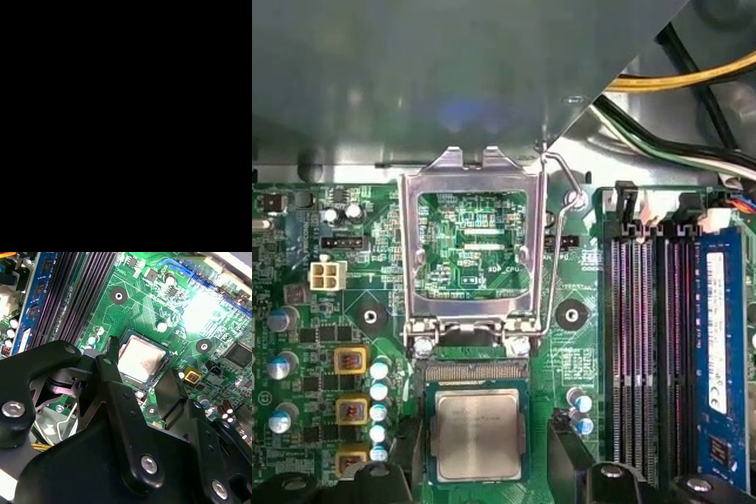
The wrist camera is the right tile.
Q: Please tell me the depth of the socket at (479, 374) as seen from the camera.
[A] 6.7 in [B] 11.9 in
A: A
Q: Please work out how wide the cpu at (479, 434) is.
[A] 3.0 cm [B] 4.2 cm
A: A
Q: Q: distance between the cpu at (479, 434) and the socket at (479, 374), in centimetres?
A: 2.1 cm.
